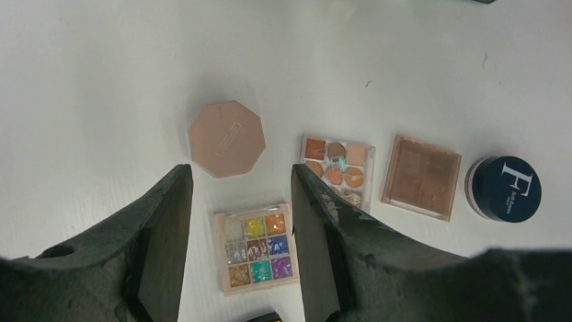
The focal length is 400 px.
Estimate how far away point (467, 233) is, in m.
0.39
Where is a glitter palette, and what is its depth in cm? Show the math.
Position in the image: (257, 251)
Opposite edges: (250, 211), (262, 288)
Size in pixels = √((262 - 250)² + (288 - 211)²) = 78 px
Real size ≈ 6.7 cm
Distance = focal length · real size / size in pixels = 400 · 6.7 / 78 = 34.4 cm
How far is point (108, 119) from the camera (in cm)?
35.4
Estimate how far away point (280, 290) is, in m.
0.35
